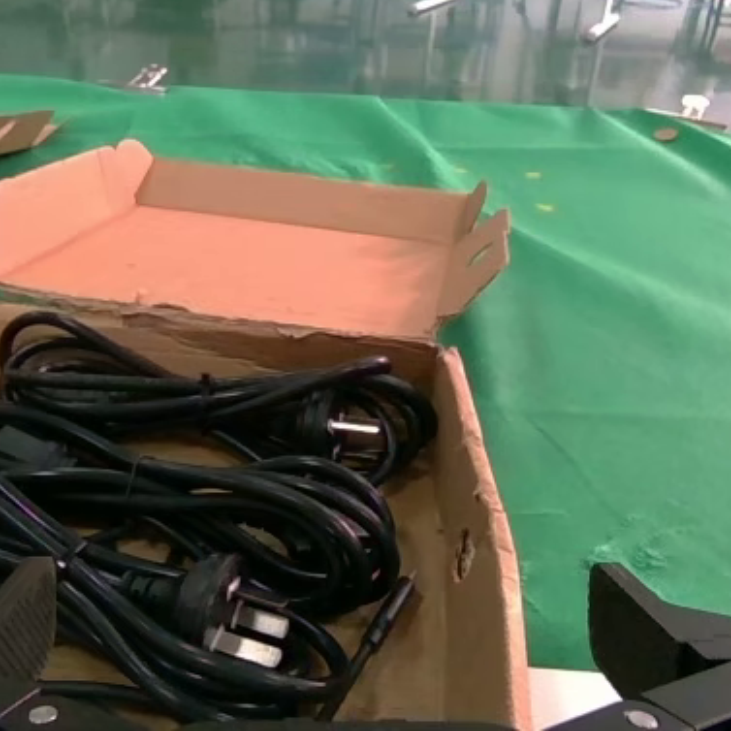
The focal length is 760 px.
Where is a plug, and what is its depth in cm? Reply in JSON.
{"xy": [202, 603], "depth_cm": 23.3}
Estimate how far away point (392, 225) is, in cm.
49.2
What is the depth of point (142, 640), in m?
0.228
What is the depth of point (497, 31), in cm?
326.0
